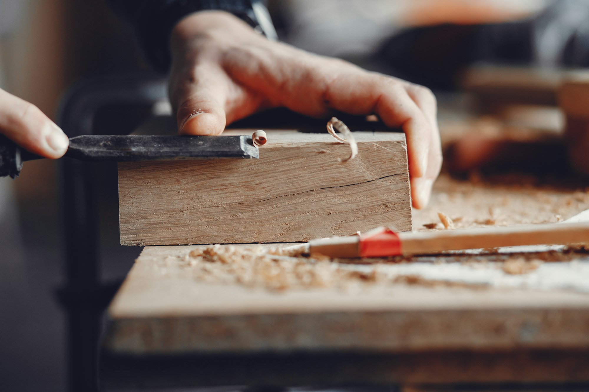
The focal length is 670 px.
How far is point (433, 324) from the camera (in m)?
0.25
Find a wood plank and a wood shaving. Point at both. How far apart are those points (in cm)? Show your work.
Wood plank: at (267, 193), depth ~ 34.0 cm
Wood shaving: at (344, 140), depth ~ 33.5 cm
Difference across the image ~ 4.7 cm
Depth difference = 34.0 - 33.5 = 0.5 cm
Distance = sqrt(difference across the image**2 + depth difference**2) = sqrt(4.7**2 + 0.5**2) = 4.7 cm
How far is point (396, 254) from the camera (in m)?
0.30
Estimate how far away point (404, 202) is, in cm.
34.1
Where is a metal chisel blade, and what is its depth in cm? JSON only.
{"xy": [157, 147], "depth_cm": 32.2}
